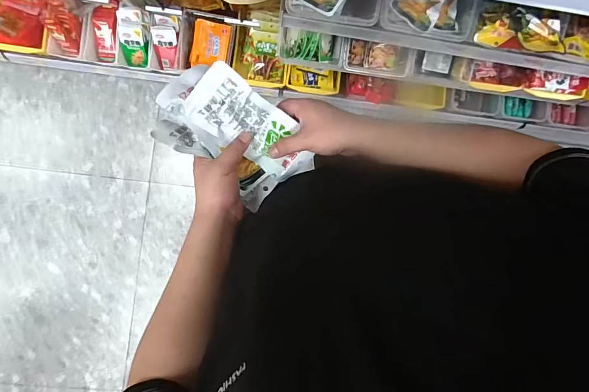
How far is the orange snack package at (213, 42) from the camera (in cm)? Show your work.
Edge pixels: (206, 19), (206, 64)
Real span: about 14.4 cm
Span in the image = 64 - 19 = 45 px
Focal length: about 360 px
Distance from the camera = focal length * real span / span in the image = 360 * 14.4 / 45 = 115.2 cm
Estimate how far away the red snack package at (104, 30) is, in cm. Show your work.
Edge pixels: (103, 5), (104, 62)
Real span: about 18.0 cm
Span in the image = sqrt((104 - 103)^2 + (62 - 5)^2) = 57 px
Distance from the camera = focal length * real span / span in the image = 360 * 18.0 / 57 = 113.7 cm
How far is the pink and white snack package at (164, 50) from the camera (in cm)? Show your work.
Edge pixels: (163, 25), (168, 70)
Real span: about 14.3 cm
Span in the image = sqrt((168 - 163)^2 + (70 - 25)^2) = 45 px
Distance from the camera = focal length * real span / span in the image = 360 * 14.3 / 45 = 114.4 cm
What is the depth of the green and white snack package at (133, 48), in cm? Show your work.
Edge pixels: (133, 24), (133, 67)
Real span: about 13.4 cm
Span in the image = 67 - 24 = 43 px
Distance from the camera = focal length * real span / span in the image = 360 * 13.4 / 43 = 112.2 cm
